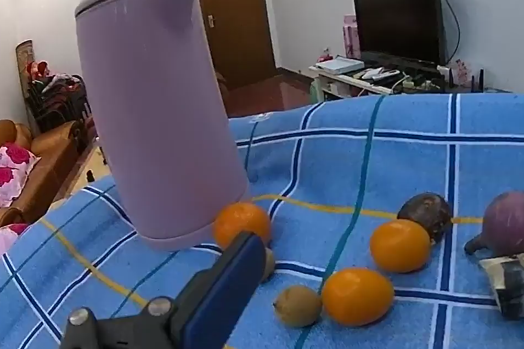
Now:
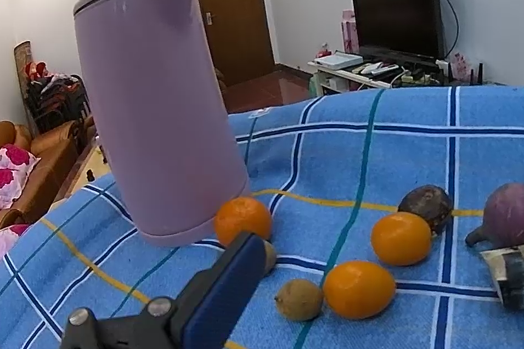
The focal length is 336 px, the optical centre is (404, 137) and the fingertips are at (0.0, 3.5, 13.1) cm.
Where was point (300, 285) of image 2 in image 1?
[298, 291]
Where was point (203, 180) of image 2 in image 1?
[206, 187]
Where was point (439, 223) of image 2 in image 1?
[438, 231]
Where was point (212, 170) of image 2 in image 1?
[212, 174]
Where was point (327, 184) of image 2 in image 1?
[327, 190]
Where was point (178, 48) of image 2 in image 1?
[178, 51]
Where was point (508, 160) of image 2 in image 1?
[508, 168]
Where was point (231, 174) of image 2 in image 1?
[231, 178]
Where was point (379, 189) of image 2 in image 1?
[379, 196]
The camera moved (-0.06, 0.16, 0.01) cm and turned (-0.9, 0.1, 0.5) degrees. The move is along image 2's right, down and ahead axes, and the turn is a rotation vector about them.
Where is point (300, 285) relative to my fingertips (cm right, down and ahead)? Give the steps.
Same point in image 1: (298, 291)
Lens distortion: too large to triangulate
Depth: about 18.0 cm
Right of the camera: about -6.2 cm
Down from the camera: about 8.8 cm
Offset = (right, down, depth) - fingertips = (-6.2, 8.8, 18.0) - (0.0, 3.5, 13.1) = (-6.2, 5.3, 4.9) cm
Between the fingers? no
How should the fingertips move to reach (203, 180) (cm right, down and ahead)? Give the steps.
Same point in image 1: (206, 187)
Lens distortion: too large to triangulate
Depth: about 25.1 cm
Right of the camera: about -17.2 cm
Down from the camera: about 3.6 cm
Offset = (right, down, depth) - fingertips = (-17.2, 3.6, 25.1) - (0.0, 3.5, 13.1) = (-17.2, 0.1, 12.0) cm
Between the fingers? no
